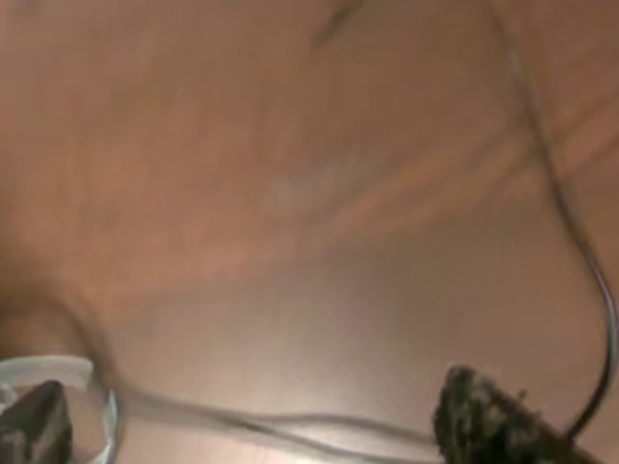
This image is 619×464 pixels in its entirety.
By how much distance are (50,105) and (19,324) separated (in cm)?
17.1

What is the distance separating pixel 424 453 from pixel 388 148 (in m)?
0.199

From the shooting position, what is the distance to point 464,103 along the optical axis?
39.6 centimetres

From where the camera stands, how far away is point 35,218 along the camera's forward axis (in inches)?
17.10

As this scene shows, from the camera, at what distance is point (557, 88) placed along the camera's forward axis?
388 mm

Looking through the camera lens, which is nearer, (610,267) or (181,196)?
(610,267)

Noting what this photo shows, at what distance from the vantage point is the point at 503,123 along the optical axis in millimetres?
392

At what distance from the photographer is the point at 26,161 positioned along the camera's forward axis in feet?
1.430

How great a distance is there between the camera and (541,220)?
0.388 metres

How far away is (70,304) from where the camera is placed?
42.9 cm

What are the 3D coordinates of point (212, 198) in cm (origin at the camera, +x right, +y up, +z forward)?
(-6.9, 2.4, 41.6)

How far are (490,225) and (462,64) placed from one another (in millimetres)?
106

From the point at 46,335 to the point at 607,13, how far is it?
0.441 metres

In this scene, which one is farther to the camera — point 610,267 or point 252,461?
point 252,461

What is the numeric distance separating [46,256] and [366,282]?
9.41 inches

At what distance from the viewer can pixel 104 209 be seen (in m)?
0.427

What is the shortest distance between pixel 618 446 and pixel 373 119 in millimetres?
250

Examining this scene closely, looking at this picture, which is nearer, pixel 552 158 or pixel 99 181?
pixel 552 158

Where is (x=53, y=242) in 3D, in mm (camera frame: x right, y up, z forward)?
(-194, -8, 432)

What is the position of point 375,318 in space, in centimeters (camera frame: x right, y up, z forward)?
(4.2, -5.7, 40.1)

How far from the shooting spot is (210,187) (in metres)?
0.417
